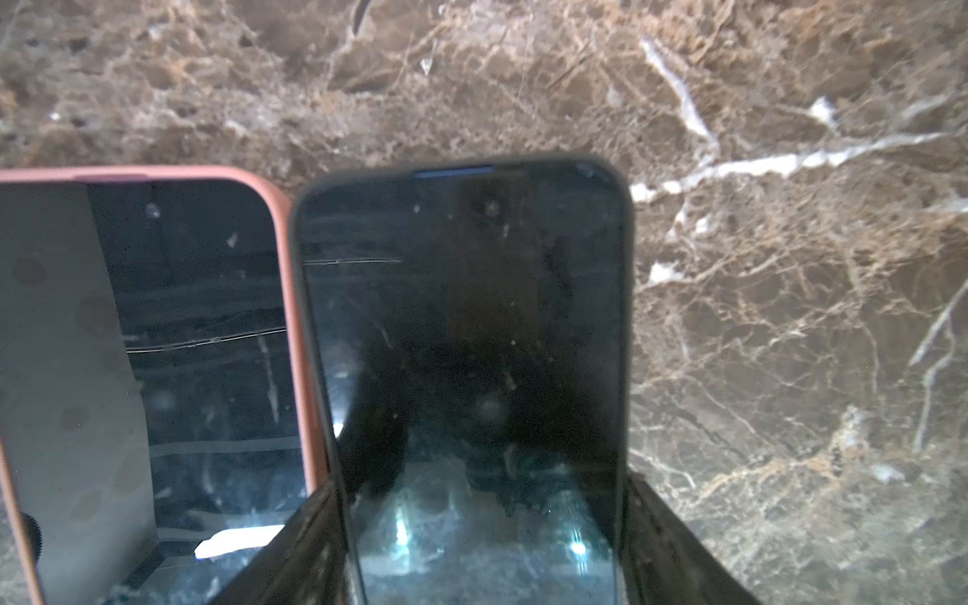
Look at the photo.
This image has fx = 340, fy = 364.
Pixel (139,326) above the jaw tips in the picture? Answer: Yes
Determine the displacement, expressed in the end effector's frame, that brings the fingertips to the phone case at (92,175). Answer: Left by 0.088 m; up by 0.077 m; forward by 0.020 m
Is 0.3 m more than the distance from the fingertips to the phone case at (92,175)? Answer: Yes
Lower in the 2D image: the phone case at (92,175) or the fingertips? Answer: The fingertips
